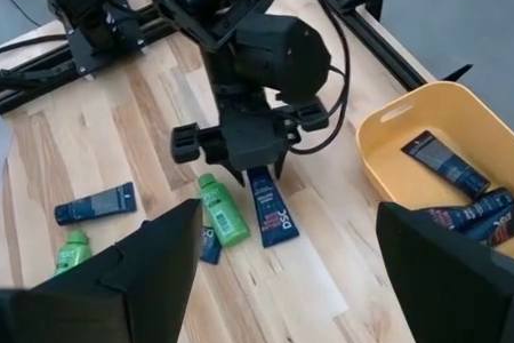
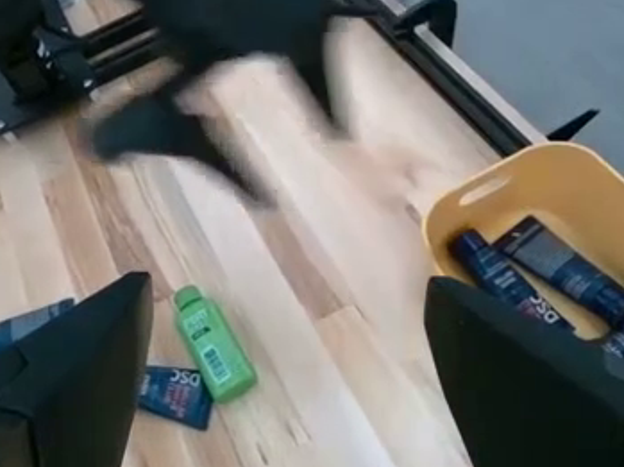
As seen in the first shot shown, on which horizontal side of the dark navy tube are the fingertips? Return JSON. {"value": "left"}
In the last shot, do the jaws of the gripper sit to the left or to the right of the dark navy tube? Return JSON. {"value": "right"}
